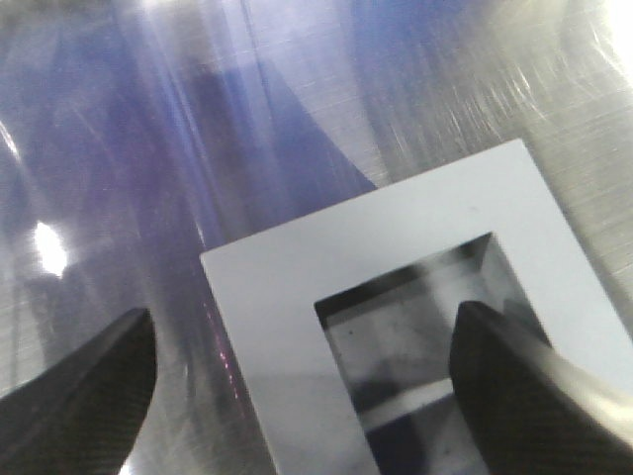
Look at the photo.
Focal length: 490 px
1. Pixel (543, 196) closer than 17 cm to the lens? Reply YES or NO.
YES.
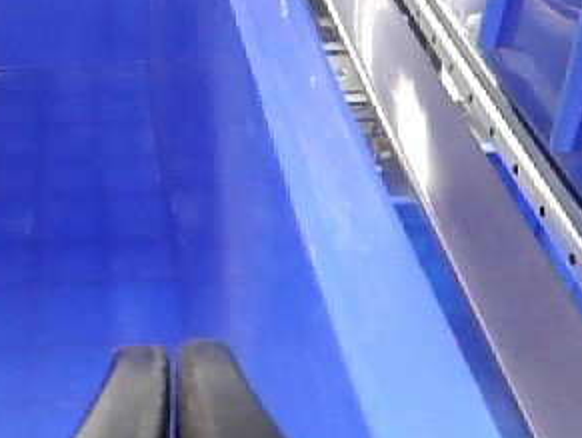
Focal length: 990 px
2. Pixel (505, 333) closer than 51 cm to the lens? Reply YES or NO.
YES.
